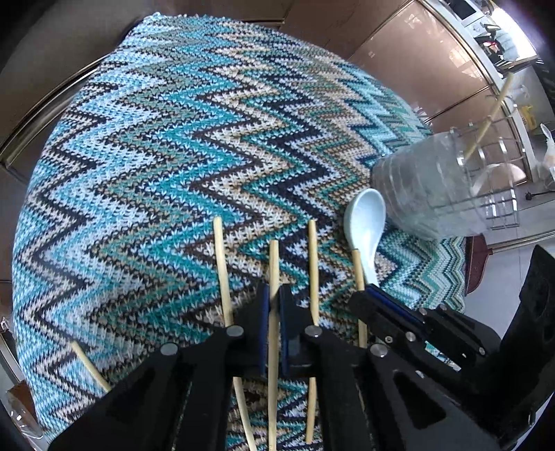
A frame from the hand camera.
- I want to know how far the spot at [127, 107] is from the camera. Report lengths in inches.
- 4.4 inches.
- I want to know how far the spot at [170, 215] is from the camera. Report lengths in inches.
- 4.7 inches.
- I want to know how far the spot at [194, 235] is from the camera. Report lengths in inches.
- 4.8 inches.
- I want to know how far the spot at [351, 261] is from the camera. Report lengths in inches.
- 6.4 inches.
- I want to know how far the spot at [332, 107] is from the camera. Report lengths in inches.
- 7.5 inches.
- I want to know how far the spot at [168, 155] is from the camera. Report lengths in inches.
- 4.8 inches.
